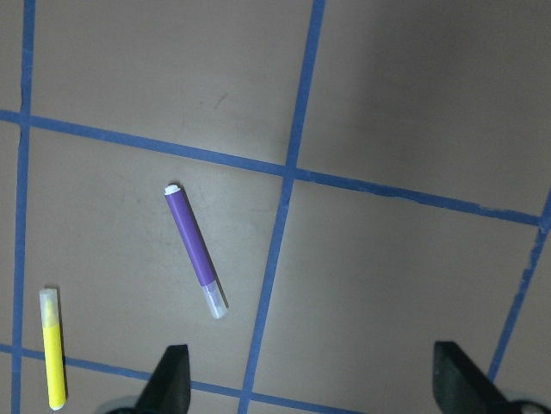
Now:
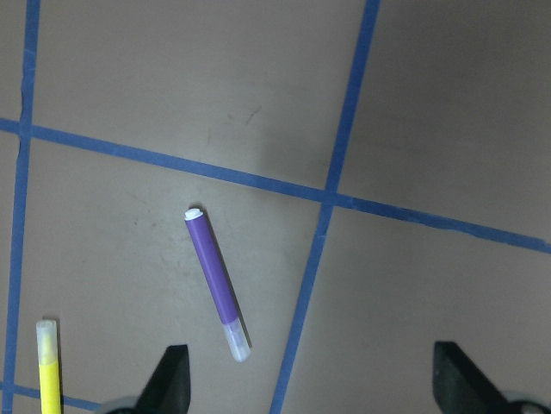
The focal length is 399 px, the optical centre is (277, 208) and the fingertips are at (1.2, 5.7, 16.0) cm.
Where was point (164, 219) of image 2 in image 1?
[147, 195]
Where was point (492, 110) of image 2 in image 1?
[429, 90]
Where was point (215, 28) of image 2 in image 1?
[185, 26]
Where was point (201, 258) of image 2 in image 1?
[180, 228]
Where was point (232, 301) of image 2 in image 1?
[209, 266]
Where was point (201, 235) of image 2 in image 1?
[179, 208]
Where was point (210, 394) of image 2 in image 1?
[194, 351]
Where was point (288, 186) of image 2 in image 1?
[254, 163]
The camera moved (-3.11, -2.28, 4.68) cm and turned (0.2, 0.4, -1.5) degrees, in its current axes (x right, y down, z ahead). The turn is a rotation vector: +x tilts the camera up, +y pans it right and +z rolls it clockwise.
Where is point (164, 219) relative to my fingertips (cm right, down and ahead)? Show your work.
Same point in image 1: (147, 195)
Lens distortion: small
Without the rotation = (147, 195) rotated by (-0.2, -0.4, 1.5) degrees = (144, 193)
Parallax in y = 193 - 219 = -26 px
Pixels from centre = 193 - 208 = -15 px
Depth = (focal length * move down - pixels from centre * move ahead) / parallax = (399 * (-2.28) - (-15) * 4.68) / (-26) = (-909.72 - (-70.2)) / (-26) = -839.52 / (-26) = 32.3 cm
Right of the camera = (x - centre x) * depth / focal length = (164 - 277) * 32.3 / 399 = -9.1 cm
Down from the camera = (y - centre y) * depth / focal length = (219 - 208) * 32.3 / 399 = 0.9 cm
Offset = (right, down, depth) - fingertips = (-9.1, 0.9, 32.3) - (1.2, 5.7, 16.0) = (-10.3, -4.8, 16.3) cm
Would closing now pinch that exact spot? no
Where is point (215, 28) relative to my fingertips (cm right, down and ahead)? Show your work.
Same point in image 1: (185, 26)
Lens distortion: small
Without the rotation = (185, 26) rotated by (-0.2, -0.4, 1.5) degrees = (187, 25)
Parallax in x = 187 - 215 = -28 px
Pixels from centre = 187 - 277 = -90 px
Depth = (focal length * move right - pixels from centre * move ahead) / parallax = (399 * (-3.11) - (-90) * 4.68) / (-28) = (-1240.89 - (-421.2)) / (-28) = -819.69 / (-28) = 29.3 cm
Right of the camera = (x - centre x) * depth / focal length = (215 - 277) * 29.3 / 399 = -4.6 cm
Down from the camera = (y - centre y) * depth / focal length = (28 - 208) * 29.3 / 399 = -13.2 cm
Offset = (right, down, depth) - fingertips = (-4.6, -13.2, 29.3) - (1.2, 5.7, 16.0) = (-5.8, -18.9, 13.3) cm
Would closing now pinch that exact spot? no
